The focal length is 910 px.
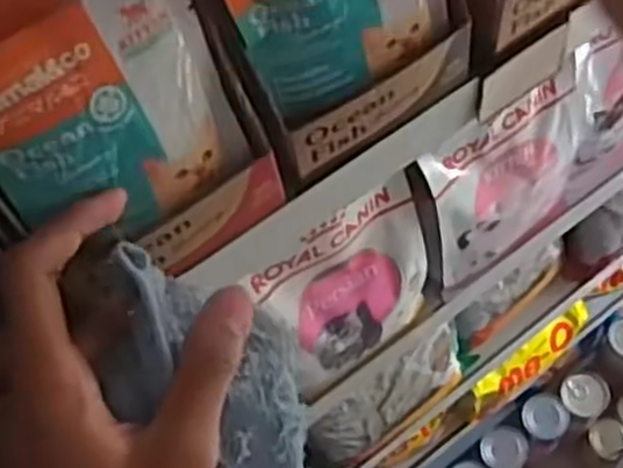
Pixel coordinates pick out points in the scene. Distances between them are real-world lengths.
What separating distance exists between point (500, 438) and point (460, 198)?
856mm

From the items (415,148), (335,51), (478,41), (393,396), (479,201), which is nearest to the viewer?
(335,51)

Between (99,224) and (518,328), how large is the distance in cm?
77.0

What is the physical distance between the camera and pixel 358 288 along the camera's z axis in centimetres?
62.8

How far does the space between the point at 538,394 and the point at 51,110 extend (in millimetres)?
1209

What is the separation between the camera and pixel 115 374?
34.9 centimetres

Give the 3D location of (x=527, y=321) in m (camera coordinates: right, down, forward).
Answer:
(0.251, 0.102, 1.036)

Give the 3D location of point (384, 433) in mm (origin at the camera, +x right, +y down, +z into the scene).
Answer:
(76, 207, 936)

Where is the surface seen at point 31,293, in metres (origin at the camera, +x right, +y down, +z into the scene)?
(-0.096, 0.021, 0.322)

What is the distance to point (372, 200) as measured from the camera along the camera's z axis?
23.22 inches

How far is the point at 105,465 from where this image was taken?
0.315 metres

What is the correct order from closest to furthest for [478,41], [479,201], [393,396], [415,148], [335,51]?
[335,51] < [478,41] < [415,148] < [479,201] < [393,396]

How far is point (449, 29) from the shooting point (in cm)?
40.0

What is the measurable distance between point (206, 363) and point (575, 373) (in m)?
1.254

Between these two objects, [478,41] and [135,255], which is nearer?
[135,255]

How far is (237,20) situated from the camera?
1.138 ft

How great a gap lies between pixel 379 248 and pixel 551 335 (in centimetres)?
59.9

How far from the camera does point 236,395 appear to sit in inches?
13.88

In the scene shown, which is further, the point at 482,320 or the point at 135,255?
the point at 482,320

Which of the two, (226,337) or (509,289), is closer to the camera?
(226,337)

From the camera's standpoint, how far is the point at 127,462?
0.317m

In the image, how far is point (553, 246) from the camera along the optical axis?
0.996 meters

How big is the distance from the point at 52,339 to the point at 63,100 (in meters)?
0.082
